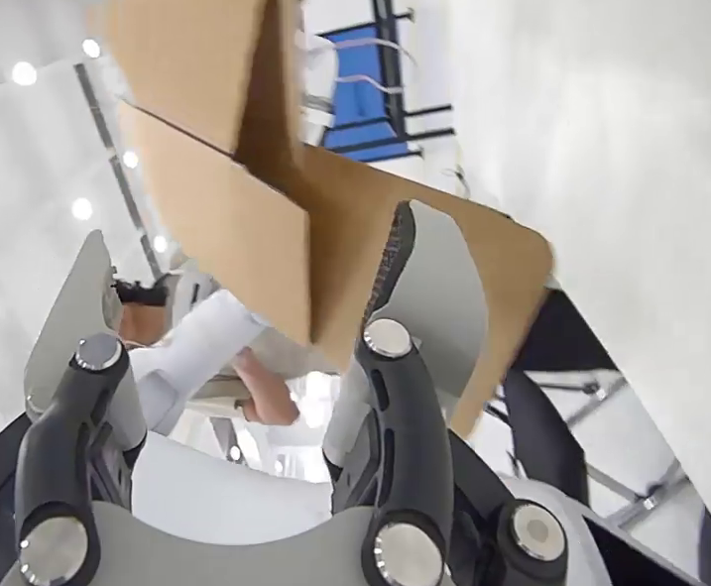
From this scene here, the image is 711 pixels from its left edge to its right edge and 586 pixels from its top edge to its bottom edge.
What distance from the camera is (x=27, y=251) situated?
3.59 metres

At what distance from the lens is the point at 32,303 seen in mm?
3648

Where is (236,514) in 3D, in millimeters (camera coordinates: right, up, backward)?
(-115, -209, -462)

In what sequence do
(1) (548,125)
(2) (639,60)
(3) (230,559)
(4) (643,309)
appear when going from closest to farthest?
(3) (230,559) → (2) (639,60) → (4) (643,309) → (1) (548,125)

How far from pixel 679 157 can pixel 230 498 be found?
1.468ft

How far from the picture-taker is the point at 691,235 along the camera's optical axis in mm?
266

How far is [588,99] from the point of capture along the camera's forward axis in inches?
13.50

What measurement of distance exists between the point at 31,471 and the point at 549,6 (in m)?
0.44

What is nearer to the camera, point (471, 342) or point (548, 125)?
point (471, 342)

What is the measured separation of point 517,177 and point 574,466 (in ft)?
2.60

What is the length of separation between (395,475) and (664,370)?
0.982 ft

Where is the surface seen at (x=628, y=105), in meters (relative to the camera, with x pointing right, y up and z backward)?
(0.161, 0.111, -0.296)

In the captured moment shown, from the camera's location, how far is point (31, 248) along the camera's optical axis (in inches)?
142.93

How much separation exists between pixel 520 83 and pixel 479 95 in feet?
0.54

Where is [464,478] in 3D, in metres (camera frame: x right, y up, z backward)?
(0.017, -0.031, -0.089)

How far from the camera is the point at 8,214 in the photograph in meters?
3.42

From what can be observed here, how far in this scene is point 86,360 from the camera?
0.08 m

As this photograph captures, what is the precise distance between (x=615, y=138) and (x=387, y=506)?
1.055ft

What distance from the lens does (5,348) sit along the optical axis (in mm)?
3382

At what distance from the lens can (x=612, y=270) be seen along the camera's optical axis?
0.36 metres

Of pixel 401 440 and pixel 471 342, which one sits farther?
pixel 471 342

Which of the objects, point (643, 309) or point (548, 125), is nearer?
point (643, 309)

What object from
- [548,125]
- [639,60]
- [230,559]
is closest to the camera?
[230,559]
